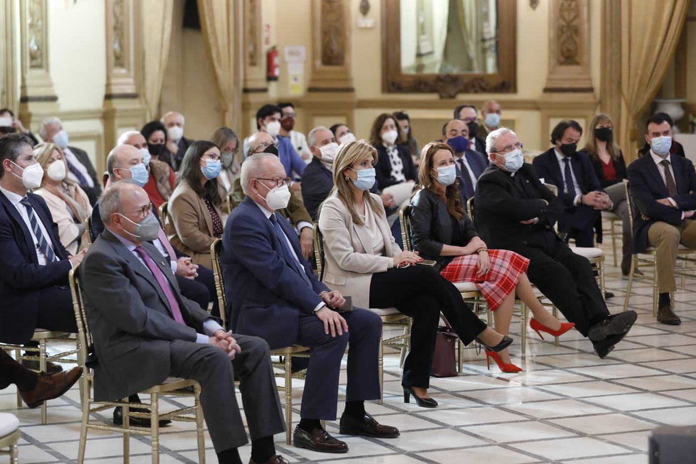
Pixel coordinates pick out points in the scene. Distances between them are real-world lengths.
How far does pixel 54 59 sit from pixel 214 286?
7903mm

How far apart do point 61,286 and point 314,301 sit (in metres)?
1.33

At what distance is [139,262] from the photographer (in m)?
7.00

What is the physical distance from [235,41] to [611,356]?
1184 centimetres

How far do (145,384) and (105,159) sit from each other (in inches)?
494

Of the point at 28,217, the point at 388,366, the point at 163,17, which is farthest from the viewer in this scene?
the point at 163,17

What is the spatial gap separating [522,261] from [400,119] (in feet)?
24.4

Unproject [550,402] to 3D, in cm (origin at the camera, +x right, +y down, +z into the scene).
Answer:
(97, 82, 907)

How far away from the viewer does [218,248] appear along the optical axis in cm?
825

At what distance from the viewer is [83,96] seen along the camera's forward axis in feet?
60.3

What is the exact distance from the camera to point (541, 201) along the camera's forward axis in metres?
10.9

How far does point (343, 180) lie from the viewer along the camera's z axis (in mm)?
9130

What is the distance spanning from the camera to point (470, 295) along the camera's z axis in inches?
398

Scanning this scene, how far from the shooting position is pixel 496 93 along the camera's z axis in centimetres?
2342

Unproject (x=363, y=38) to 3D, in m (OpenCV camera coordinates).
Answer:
(0.20, -2.46, 24.10)

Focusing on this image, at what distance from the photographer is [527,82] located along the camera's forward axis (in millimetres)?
23264

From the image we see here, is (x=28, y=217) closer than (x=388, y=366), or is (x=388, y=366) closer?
(x=28, y=217)

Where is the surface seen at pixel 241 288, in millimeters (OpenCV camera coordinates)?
(-448, 236, 7994)

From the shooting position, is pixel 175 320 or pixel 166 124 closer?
pixel 175 320

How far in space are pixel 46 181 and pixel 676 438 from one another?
6308 mm

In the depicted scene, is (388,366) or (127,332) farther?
(388,366)

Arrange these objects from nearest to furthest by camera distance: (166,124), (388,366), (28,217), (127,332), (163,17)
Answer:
(127,332) → (28,217) → (388,366) → (166,124) → (163,17)

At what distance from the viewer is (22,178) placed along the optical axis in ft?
27.9
